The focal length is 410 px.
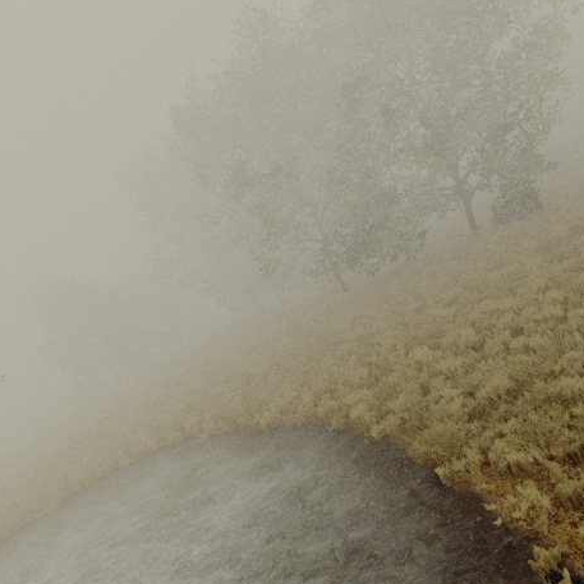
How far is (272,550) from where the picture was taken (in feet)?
22.3

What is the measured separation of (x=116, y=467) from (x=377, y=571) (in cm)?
1353

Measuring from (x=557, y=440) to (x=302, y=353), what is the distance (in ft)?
36.9

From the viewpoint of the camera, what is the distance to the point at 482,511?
17.6 ft

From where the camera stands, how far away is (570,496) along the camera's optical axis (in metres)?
4.68

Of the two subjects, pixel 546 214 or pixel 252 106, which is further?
pixel 252 106

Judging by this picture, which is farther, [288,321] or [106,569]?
[288,321]

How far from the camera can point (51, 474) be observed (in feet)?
58.6

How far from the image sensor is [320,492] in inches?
303

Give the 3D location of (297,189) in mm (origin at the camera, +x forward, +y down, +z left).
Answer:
(27729, -6737, -356)

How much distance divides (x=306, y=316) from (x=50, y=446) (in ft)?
58.3

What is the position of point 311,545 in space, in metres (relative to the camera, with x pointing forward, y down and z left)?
(6.44, 4.14, -0.31)

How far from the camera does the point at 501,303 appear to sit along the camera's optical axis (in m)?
11.3

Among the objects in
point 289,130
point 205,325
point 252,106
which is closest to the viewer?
point 252,106

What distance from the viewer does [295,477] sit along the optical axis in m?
8.66

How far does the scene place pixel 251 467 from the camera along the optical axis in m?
10.2

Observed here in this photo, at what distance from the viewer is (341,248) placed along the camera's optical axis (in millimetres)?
24363

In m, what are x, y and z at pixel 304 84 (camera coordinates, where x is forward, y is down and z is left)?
(23.30, -11.37, -0.72)

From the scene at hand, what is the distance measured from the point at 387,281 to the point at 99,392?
34640 millimetres

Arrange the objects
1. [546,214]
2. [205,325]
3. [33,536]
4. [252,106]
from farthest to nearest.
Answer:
[205,325] > [252,106] > [546,214] > [33,536]

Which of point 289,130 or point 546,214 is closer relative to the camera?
point 546,214

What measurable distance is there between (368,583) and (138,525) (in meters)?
7.25
